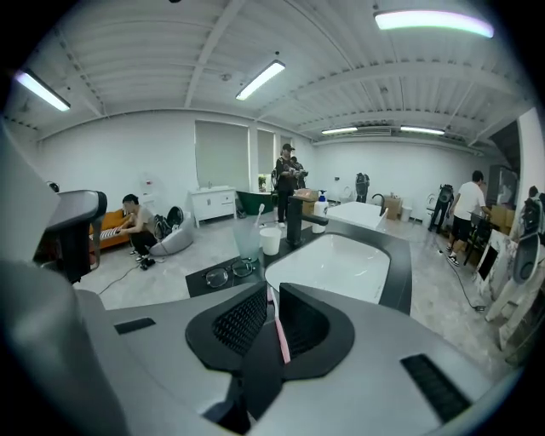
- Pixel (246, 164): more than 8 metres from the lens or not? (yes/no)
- No.
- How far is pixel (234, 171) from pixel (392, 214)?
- 4.76 metres.
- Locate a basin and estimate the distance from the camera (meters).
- (335, 266), 0.45 metres
